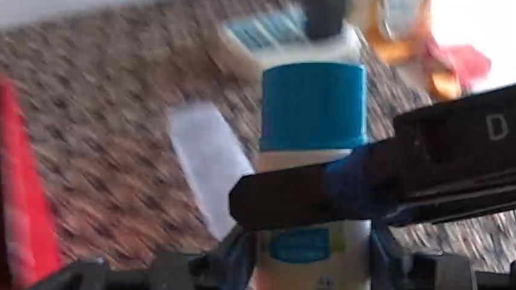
Scanning this photo from bottom to top, which of the black plug or the blue cap seen at (313, 108) do you reach last?
the black plug

Suppose the picture is drawn on a screen starting at its bottom row. Which shows up first, the black plug or the blue cap seen at (313, 108)?
the blue cap

